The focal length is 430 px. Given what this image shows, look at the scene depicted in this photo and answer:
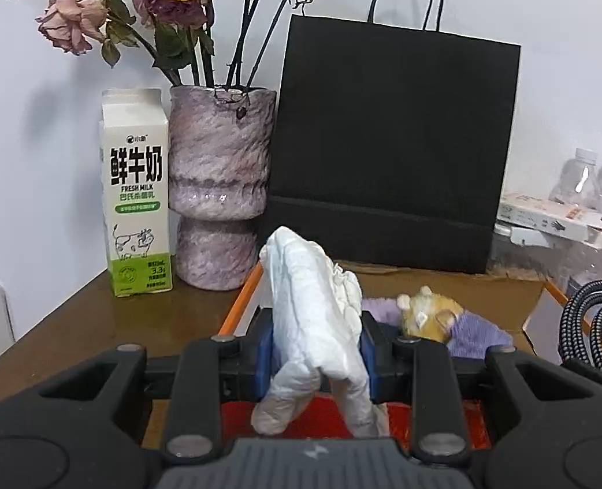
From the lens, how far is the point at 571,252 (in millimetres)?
502

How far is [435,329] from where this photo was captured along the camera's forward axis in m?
0.34

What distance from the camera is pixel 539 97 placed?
1.609ft

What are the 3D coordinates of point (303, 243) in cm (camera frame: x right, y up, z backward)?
(0.1, 0.0, -14.1)

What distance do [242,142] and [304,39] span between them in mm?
129

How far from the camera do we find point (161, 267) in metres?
0.49

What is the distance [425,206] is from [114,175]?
334 mm

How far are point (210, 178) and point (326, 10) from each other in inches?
10.48

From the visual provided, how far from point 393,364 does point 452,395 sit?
2.9 cm

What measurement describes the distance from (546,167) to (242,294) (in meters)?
0.44

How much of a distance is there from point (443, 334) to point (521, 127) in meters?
0.34

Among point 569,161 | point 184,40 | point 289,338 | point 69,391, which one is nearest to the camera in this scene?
point 69,391

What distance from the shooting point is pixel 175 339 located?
0.41 meters

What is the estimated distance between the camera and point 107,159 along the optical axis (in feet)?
1.36

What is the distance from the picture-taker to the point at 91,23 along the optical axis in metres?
0.34

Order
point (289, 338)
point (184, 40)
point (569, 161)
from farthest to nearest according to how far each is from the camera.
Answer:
point (569, 161) → point (184, 40) → point (289, 338)

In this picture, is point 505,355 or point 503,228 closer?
point 505,355

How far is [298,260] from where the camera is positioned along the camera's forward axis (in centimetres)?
13.3

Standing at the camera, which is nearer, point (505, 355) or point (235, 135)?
point (505, 355)

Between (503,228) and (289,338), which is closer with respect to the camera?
(289,338)

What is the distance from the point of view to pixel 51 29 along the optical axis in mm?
313

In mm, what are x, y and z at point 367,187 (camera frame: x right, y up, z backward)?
(71, 60, -454)

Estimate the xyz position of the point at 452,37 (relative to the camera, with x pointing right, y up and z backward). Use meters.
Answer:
(0.156, 0.212, -0.389)
